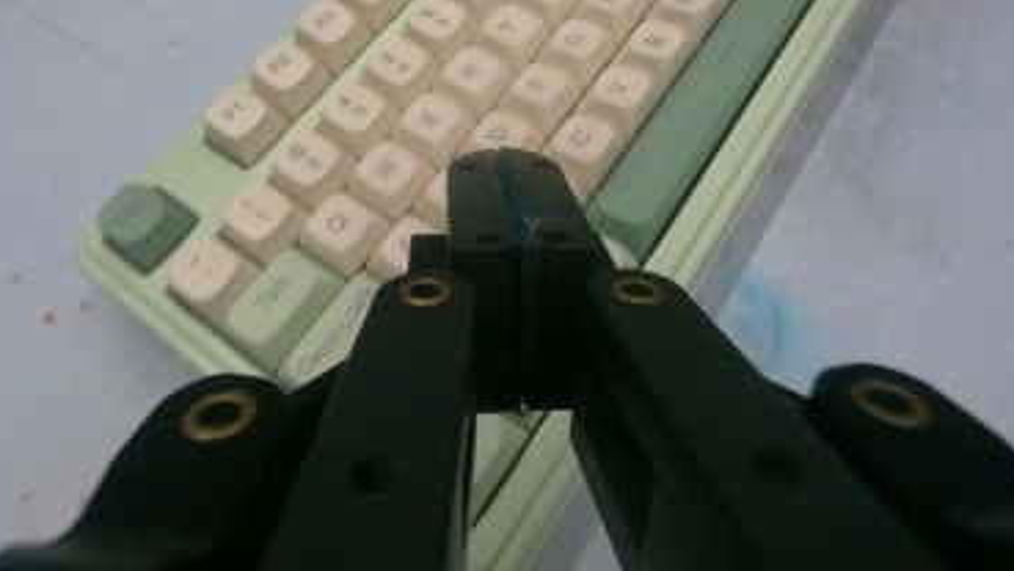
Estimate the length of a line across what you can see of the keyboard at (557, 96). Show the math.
True span ≈ 20.9 cm
Opposite edges: (98, 214), (848, 22)
Span in the image = √((848 - 98)² + (214 - 22)²) = 774 px
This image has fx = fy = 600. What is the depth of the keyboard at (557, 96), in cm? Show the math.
Distance = focal length × true span / span in the image = 600 × 20.9 / 774 = 16.2 cm
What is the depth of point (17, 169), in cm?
22.1
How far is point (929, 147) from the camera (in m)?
0.166
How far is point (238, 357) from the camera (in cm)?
14.1
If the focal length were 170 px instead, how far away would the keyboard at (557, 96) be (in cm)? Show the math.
Distance = focal length × true span / span in the image = 170 × 20.9 / 774 = 4.6 cm
